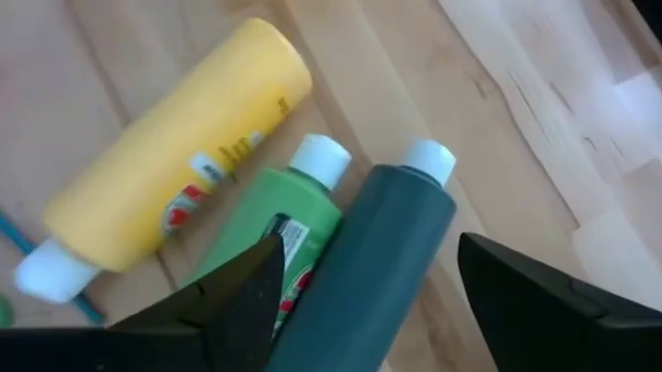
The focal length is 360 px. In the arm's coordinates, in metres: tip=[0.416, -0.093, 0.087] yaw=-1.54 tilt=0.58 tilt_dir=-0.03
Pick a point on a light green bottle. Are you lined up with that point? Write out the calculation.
Light green bottle: pixel (286, 207)
Where the gripper would land: (365, 258)
Offset right in the picture ≈ -0.035 m
Offset up in the picture ≈ 0.022 m
Picture right, in the arm's axes = (cos(yaw), sin(yaw)) = (cos(-1.54), sin(-1.54)) = (0.031, -1.000)
Picture up, in the arm's axes = (-sin(yaw), cos(yaw)) = (1.000, 0.031)
Move = offset right × picture right + offset up × picture up = -0.035 × (0.031, -1.000) + 0.022 × (1.000, 0.031) = (0.021, 0.036) m
New position = tip + move = (0.416, -0.093) + (0.021, 0.036) = (0.437, -0.057) m
Distance to move = √(0.021² + 0.036²) = 0.042 m
Lined up (within 0.02 m)? 0.042 ≥ 0.02, so no
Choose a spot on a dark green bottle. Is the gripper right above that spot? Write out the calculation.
Dark green bottle: pixel (346, 319)
Where the gripper would land: (365, 258)
Offset right in the picture ≈ -0.009 m
Offset up in the picture ≈ -0.026 m
Picture right, in the arm's axes = (cos(yaw), sin(yaw)) = (cos(-1.54), sin(-1.54)) = (0.031, -1.000)
Picture up, in the arm's axes = (-sin(yaw), cos(yaw)) = (1.000, 0.031)
Move = offset right × picture right + offset up × picture up = -0.009 × (0.031, -1.000) + (-0.026) × (1.000, 0.031) = (-0.026, 0.008) m
New position = tip + move = (0.416, -0.093) + (-0.026, 0.008) = (0.390, -0.085) m
Distance to move = √((-0.026)² + 0.008²) = 0.027 m
Lined up (within 0.02 m)? 0.027 ≥ 0.02, so no
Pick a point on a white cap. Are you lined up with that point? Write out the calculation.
White cap: pixel (54, 275)
Where the gripper would land: (365, 258)
Offset right in the picture ≈ -0.139 m
Offset up in the picture ≈ -0.008 m
Picture right, in the arm's axes = (cos(yaw), sin(yaw)) = (cos(-1.54), sin(-1.54)) = (0.031, -1.000)
Picture up, in the arm's axes = (-sin(yaw), cos(yaw)) = (1.000, 0.031)
Move = offset right × picture right + offset up × picture up = -0.139 × (0.031, -1.000) + (-0.008) × (1.000, 0.031) = (-0.012, 0.139) m
New position = tip + move = (0.416, -0.093) + (-0.012, 0.139) = (0.404, 0.046) m
Distance to move = √((-0.012)² + 0.139²) = 0.140 m
Lined up (within 0.02 m)? 0.140 ≥ 0.02, so no
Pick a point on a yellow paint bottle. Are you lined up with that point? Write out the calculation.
Yellow paint bottle: pixel (132, 199)
Where the gripper would land: (365, 258)
Offset right in the picture ≈ -0.103 m
Offset up in the picture ≈ 0.025 m
Picture right, in the arm's axes = (cos(yaw), sin(yaw)) = (cos(-1.54), sin(-1.54)) = (0.031, -1.000)
Picture up, in the arm's axes = (-sin(yaw), cos(yaw)) = (1.000, 0.031)
Move = offset right × picture right + offset up × picture up = -0.103 × (0.031, -1.000) + 0.025 × (1.000, 0.031) = (0.022, 0.104) m
New position = tip + move = (0.416, -0.093) + (0.022, 0.104) = (0.438, 0.011) m
Distance to move = √(0.022² + 0.104²) = 0.106 m
Lined up (within 0.02 m)? 0.106 ≥ 0.02, so no
